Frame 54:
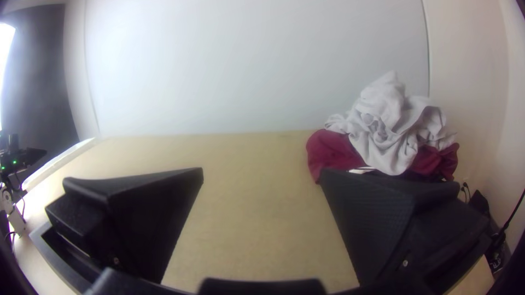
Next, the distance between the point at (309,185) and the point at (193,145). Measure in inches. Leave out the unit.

15.0

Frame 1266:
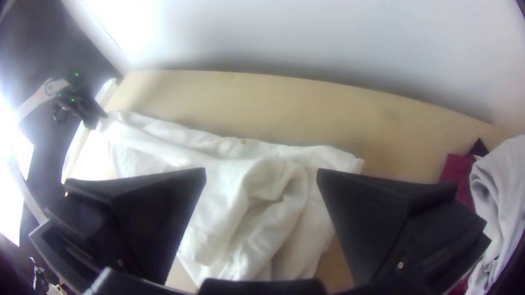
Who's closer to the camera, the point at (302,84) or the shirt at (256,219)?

shirt at (256,219)

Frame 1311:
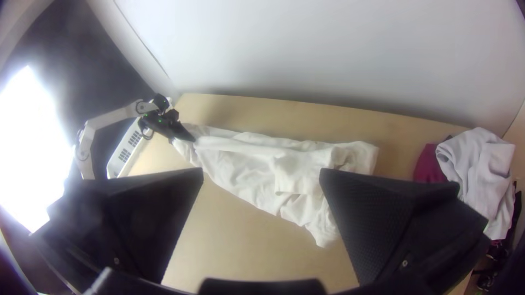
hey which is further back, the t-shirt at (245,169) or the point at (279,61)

point at (279,61)

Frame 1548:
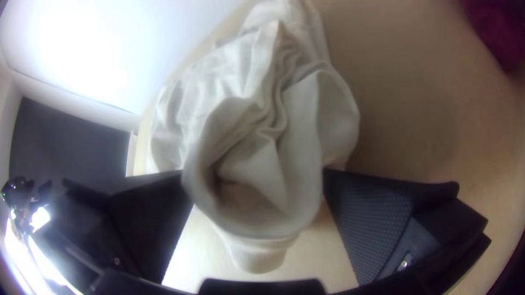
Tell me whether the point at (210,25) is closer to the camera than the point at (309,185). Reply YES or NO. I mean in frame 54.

NO

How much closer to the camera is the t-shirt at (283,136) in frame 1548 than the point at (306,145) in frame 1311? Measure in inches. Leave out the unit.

13.4

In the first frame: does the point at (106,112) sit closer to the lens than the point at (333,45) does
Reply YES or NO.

NO

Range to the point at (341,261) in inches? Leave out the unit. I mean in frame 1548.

3.6

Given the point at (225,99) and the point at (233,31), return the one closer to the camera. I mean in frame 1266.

point at (225,99)

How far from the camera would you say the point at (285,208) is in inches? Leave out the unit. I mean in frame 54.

10.7

